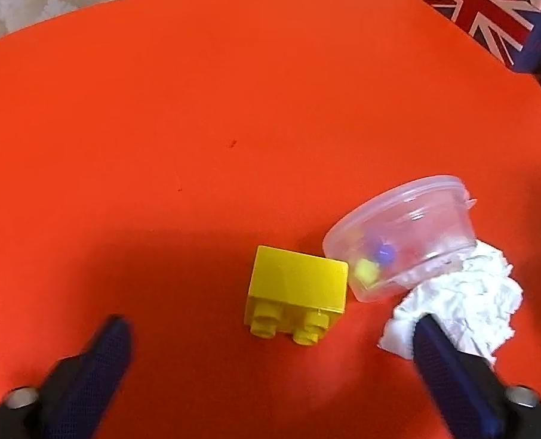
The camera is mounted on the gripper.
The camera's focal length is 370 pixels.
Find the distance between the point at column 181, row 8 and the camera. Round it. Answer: I'd estimate 28 centimetres.
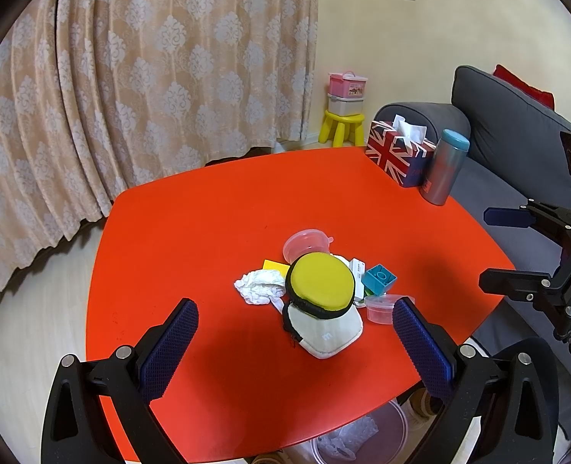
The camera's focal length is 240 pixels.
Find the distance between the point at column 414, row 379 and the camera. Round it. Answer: I'd estimate 20 centimetres.
